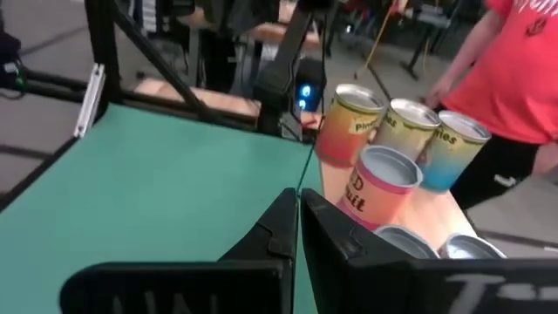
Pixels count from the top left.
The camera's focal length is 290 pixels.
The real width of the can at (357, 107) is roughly 6 cm.
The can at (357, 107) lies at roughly 35 cm from the camera.
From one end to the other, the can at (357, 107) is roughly 11 cm.
